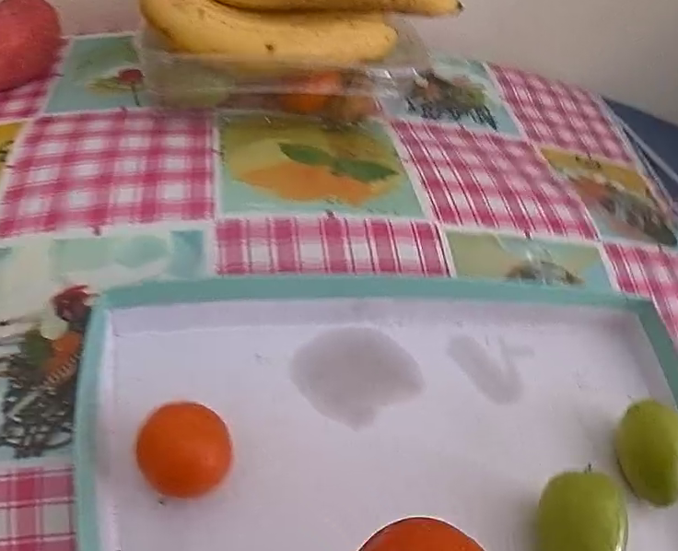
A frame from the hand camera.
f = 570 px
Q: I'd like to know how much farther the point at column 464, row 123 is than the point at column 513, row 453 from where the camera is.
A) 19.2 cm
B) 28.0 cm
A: A
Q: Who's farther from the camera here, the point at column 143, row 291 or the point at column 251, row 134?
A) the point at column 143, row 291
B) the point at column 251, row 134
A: B
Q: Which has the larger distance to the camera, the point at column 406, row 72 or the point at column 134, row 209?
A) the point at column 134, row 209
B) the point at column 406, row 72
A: B
